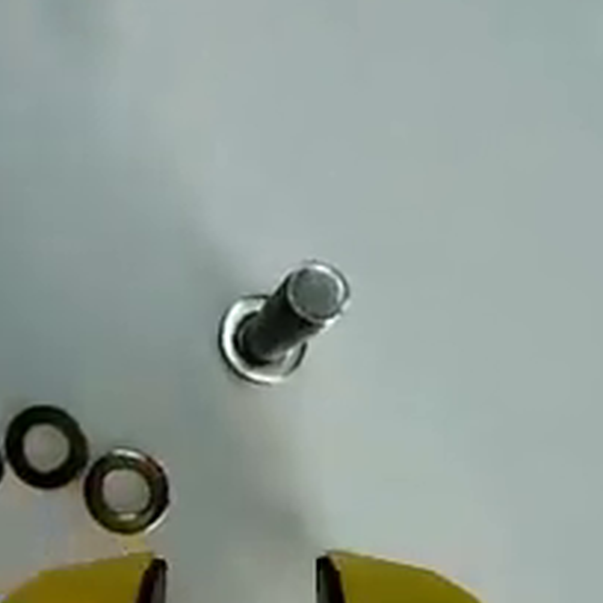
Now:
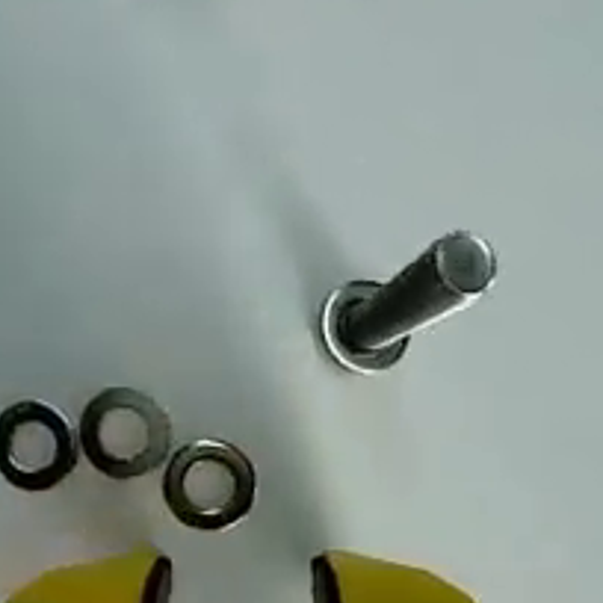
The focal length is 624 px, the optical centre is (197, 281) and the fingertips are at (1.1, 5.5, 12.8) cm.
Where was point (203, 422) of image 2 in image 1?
[117, 434]
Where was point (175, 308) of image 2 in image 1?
[87, 330]
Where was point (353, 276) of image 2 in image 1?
[251, 290]
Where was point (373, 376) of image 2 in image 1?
[276, 384]
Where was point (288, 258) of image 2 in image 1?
[193, 277]
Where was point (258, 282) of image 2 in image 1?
[164, 301]
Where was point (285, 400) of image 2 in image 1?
[194, 410]
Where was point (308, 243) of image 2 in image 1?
[212, 262]
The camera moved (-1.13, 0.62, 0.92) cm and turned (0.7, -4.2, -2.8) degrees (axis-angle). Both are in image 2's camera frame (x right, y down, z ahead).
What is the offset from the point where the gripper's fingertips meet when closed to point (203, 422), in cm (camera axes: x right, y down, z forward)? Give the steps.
Same point in image 1: (117, 434)
Lens distortion: small
Without the rotation = (117, 434) rotated by (-0.7, 4.2, 2.8) degrees = (155, 438)
Shift in x = 155 - 203 = -48 px
Pixels from centre = 155 - 197 = -42 px
Depth = (focal length · move right - pixels from centre · move ahead) / shift = (624 · (-1.13) - (-42) · 0.92) / (-48) = (-705.12 - (-38.64)) / (-48) = -666.48 / (-48) = 13.9 cm
Right of the camera = (x - centre x) · depth / focal length = (203 - 197) · 13.9 / 624 = 0.1 cm
Down from the camera = (y - centre y) · depth / focal length = (422 - 281) · 13.9 / 624 = 3.1 cm
From the fingertips = (right, down, depth) - fingertips = (0.1, 3.1, 13.9) - (1.1, 5.5, 12.8) = (-1.0, -2.4, 1.1) cm
Is that point where the fingertips would close? no
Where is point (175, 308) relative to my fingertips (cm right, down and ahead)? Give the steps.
Same point in image 1: (87, 330)
Lens distortion: small
Without the rotation = (87, 330) rotated by (-0.7, 4.2, 2.8) degrees = (131, 333)
Shift in x = 131 - 175 = -44 px
Pixels from centre = 131 - 197 = -66 px
Depth = (focal length · move right - pixels from centre · move ahead) / shift = (624 · (-1.13) - (-66) · 0.92) / (-44) = (-705.12 - (-60.72)) / (-44) = -644.4 / (-44) = 14.6 cm
Right of the camera = (x - centre x) · depth / focal length = (175 - 197) · 14.6 / 624 = -0.5 cm
Down from the camera = (y - centre y) · depth / focal length = (308 - 281) · 14.6 / 624 = 0.6 cm
From the fingertips = (right, down, depth) - fingertips = (-0.5, 0.6, 14.6) - (1.1, 5.5, 12.8) = (-1.6, -4.9, 1.8) cm
Is that point where the fingertips would close? no
